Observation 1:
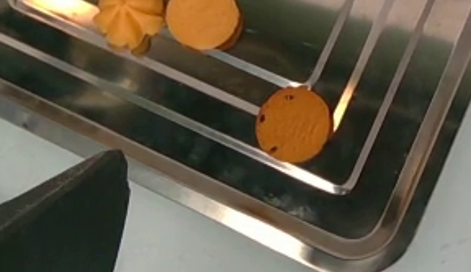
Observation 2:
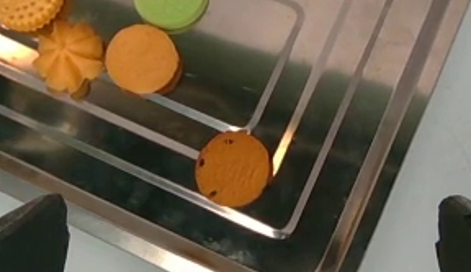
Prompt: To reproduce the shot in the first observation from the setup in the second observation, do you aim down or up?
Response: Down

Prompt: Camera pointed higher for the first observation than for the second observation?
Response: No

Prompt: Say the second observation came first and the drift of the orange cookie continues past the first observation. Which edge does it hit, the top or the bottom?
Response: The top

